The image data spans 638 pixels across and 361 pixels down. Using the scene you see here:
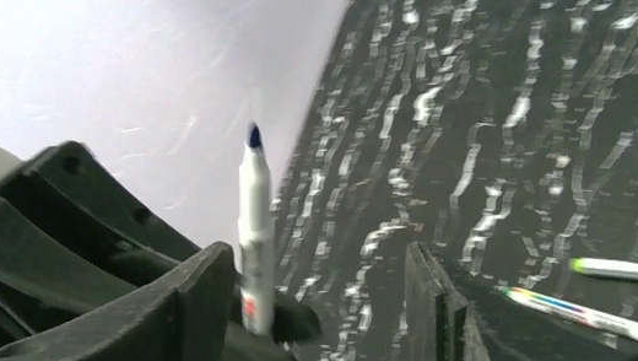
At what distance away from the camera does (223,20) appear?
2.391 ft

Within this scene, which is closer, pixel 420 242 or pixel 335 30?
pixel 420 242

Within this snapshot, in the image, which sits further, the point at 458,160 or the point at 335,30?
the point at 335,30

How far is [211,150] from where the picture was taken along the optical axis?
0.74 metres

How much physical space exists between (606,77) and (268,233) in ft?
1.05

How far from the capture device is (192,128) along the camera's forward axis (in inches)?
28.47

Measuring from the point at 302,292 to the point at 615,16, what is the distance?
41.4cm

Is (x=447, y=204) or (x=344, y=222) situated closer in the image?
(x=447, y=204)

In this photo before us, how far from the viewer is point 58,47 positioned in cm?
64.4

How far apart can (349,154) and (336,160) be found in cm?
2.2

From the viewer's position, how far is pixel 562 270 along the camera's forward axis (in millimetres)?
345

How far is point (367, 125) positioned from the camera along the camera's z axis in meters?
0.62

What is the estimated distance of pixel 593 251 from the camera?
331 millimetres

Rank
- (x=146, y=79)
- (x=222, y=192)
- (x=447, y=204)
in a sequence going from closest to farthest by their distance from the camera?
(x=447, y=204) → (x=146, y=79) → (x=222, y=192)

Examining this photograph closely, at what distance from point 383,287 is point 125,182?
377 mm

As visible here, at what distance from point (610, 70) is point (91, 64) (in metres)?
0.57

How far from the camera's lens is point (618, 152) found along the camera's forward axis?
1.115 ft

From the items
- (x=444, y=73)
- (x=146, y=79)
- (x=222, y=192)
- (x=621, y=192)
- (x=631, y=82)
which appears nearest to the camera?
(x=621, y=192)

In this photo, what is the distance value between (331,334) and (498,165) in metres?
0.24

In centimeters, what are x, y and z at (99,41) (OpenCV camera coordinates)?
(-26.5, -16.9, 66.4)

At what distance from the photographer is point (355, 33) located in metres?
0.73

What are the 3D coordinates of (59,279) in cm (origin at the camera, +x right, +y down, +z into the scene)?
(-8.7, 3.3, 18.2)

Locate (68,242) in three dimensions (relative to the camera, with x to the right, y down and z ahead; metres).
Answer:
(-0.092, 0.023, 0.200)
